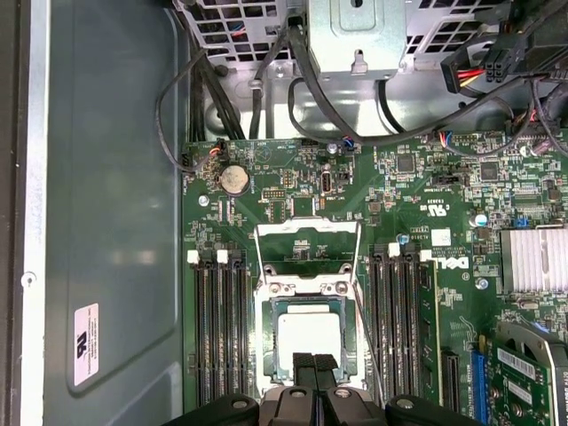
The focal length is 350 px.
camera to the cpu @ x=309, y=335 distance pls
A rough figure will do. 24 centimeters or so.
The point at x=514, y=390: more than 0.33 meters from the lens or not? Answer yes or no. No
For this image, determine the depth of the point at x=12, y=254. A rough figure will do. 11 centimeters from the camera.
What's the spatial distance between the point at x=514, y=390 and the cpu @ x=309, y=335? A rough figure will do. Estimated: 12 centimeters.
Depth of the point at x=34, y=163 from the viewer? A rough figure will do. That's 11 centimeters.
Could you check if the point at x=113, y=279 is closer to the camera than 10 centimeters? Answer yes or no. No
